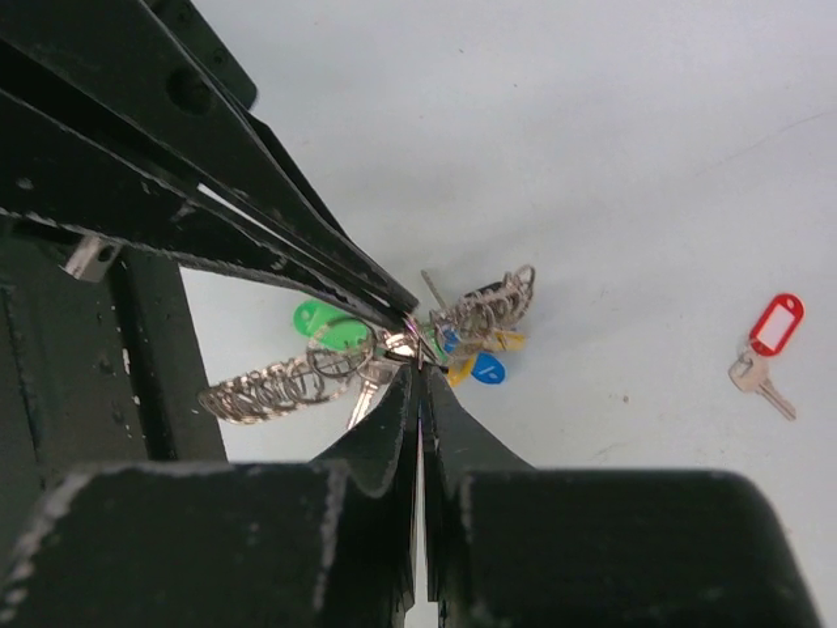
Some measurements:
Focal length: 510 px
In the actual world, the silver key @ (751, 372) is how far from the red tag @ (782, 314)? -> 4.6 cm
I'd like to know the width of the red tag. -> 2.2 cm
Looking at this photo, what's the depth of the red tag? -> 33.9 cm
